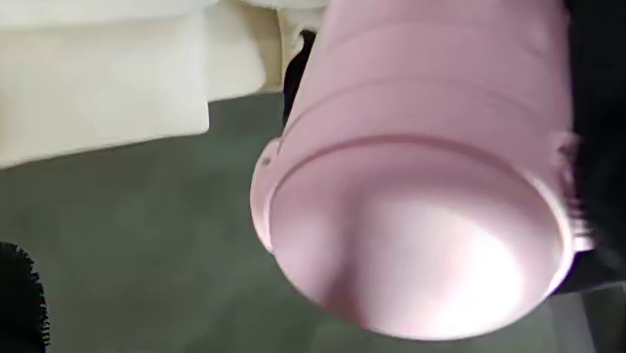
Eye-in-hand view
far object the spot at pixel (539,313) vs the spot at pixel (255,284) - The spot at pixel (539,313).
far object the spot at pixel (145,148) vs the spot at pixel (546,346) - The spot at pixel (546,346).
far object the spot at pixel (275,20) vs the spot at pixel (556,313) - The spot at pixel (556,313).
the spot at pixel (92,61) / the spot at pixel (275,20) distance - 0.276 m.
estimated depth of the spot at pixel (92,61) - 0.704 m.
